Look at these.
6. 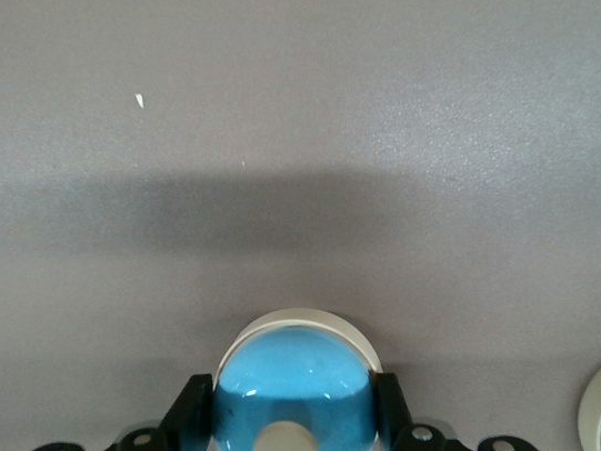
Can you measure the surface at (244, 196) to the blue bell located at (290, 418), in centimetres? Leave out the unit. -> 7.9
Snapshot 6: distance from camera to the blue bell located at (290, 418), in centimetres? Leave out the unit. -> 12.6
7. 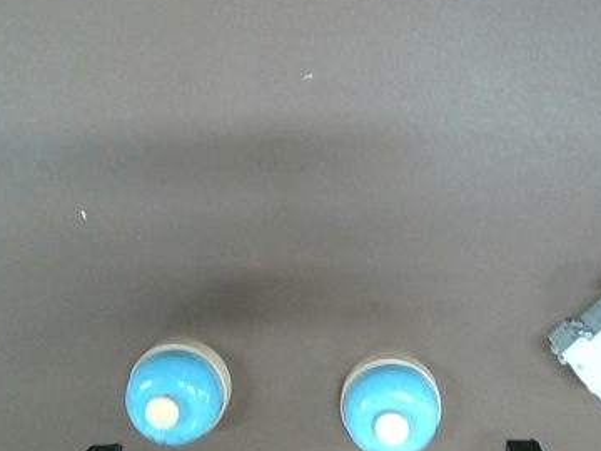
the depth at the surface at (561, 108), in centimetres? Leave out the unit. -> 37.5
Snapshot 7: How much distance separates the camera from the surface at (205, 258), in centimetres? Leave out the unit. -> 41.8
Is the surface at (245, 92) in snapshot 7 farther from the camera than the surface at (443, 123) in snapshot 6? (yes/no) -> yes
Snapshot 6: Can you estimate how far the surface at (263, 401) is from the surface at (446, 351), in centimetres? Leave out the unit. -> 7.1
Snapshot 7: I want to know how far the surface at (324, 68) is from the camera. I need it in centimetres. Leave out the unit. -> 39.1
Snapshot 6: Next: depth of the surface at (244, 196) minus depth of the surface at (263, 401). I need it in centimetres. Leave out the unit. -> 3.3
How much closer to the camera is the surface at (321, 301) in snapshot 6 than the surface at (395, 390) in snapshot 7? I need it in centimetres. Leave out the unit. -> 22.2
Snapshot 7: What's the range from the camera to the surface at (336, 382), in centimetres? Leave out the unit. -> 42.0
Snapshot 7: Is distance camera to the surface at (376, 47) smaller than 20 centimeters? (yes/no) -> no
